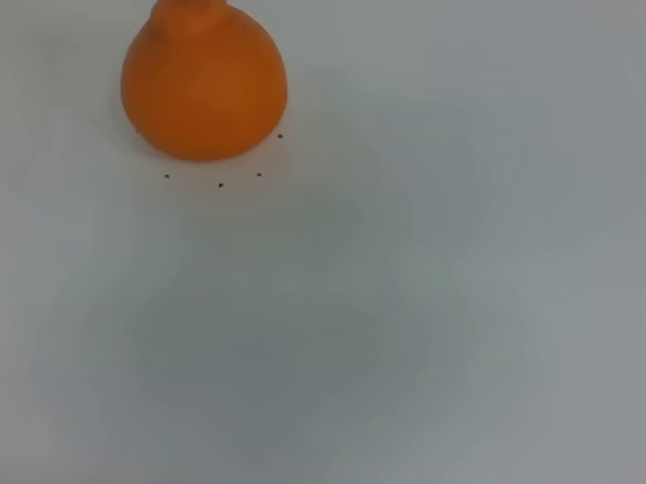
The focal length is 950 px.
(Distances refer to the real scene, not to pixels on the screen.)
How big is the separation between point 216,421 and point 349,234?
0.391ft

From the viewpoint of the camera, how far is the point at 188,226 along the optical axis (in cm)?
47.6

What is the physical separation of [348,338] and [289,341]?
2.7cm

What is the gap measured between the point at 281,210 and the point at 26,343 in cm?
14.0

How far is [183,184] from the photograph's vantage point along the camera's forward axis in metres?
0.494

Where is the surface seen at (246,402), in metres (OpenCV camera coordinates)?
(-0.033, 0.069, 0.411)

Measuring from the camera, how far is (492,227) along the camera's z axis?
18.62 inches

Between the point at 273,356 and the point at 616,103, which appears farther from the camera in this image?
the point at 616,103

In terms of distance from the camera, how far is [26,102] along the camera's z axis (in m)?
0.536

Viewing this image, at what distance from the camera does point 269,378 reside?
41.8cm

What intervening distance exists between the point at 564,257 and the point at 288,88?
0.183 m

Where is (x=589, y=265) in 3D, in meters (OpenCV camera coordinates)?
(0.125, 0.011, 0.457)

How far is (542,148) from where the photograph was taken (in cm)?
50.8

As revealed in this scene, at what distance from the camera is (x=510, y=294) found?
1.467 ft

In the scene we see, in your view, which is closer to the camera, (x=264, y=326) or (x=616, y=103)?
(x=264, y=326)

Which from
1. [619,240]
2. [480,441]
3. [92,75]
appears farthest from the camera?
[92,75]

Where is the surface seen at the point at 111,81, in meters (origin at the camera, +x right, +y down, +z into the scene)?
(-0.121, -0.092, 0.546)

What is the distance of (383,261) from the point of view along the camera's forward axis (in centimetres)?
46.0

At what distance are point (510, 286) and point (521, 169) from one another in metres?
0.077

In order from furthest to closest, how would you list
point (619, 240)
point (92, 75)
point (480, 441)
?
point (92, 75) → point (619, 240) → point (480, 441)

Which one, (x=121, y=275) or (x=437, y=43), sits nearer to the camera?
(x=121, y=275)

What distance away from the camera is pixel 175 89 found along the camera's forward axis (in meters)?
0.460

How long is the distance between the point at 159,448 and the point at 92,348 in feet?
0.201
